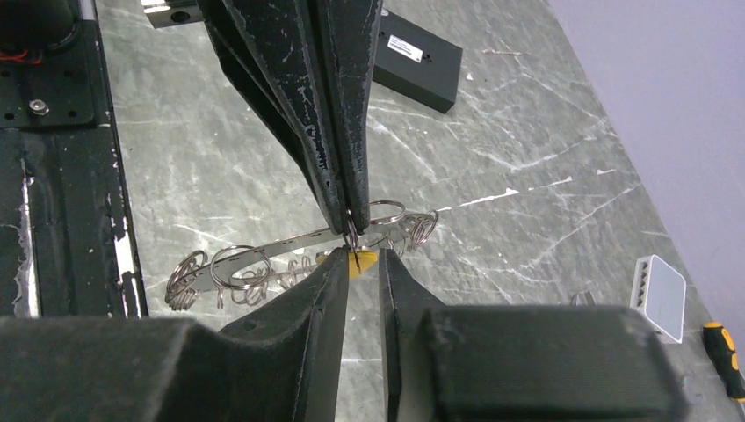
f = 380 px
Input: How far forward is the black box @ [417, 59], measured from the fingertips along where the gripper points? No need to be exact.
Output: 37 cm in the pointing direction.
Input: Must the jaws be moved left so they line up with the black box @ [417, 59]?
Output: No
